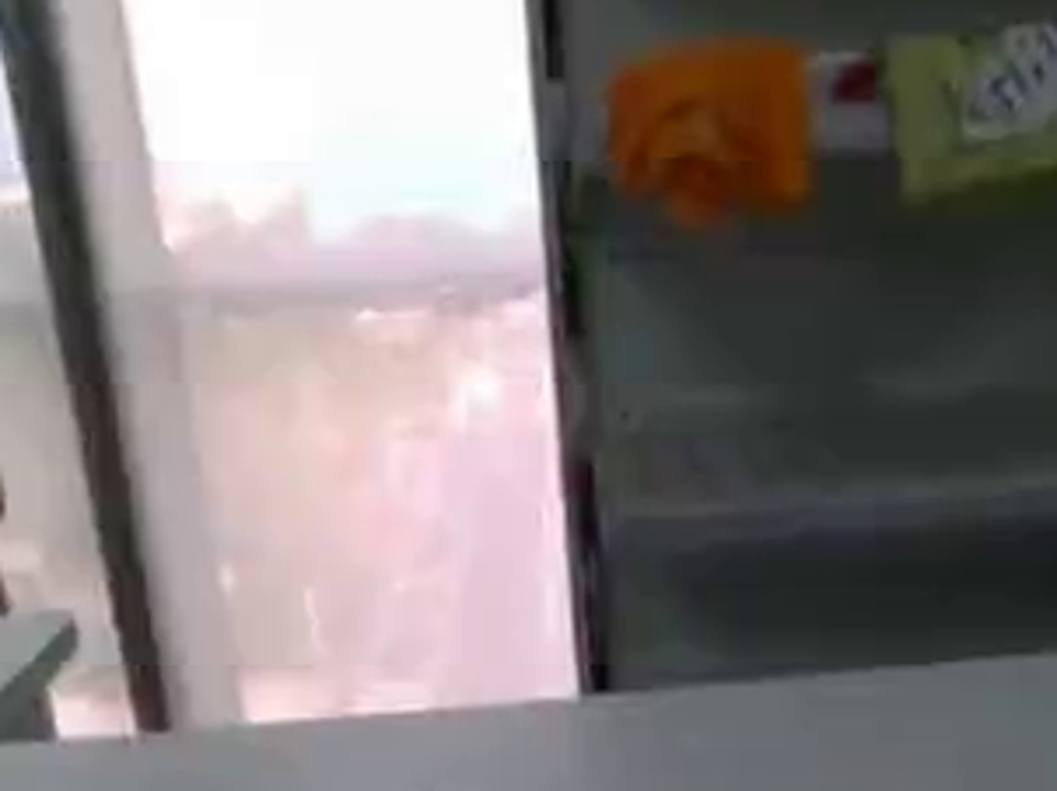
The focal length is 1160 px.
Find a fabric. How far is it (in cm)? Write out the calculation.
Pixel: (708, 103)
Edges: (610, 134), (810, 134)
Size in pixels = 810 - 610 = 200 px
True size ≈ 18.1 cm
Distance from the camera = focal length * true size / size in pixels = 1160 * 18.1 / 200 = 105.0 cm
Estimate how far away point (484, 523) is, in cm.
175.8
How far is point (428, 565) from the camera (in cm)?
178.0
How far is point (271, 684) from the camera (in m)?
1.844
